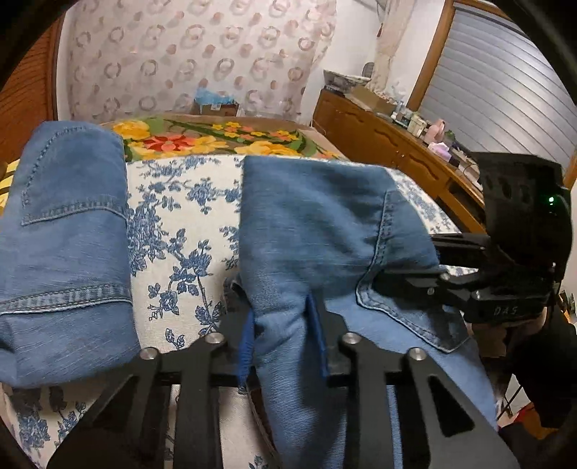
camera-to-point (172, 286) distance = 14 centimetres
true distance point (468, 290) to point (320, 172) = 12 centimetres
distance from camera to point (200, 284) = 15 centimetres
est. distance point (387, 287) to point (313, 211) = 7 centimetres
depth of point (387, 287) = 13 centimetres
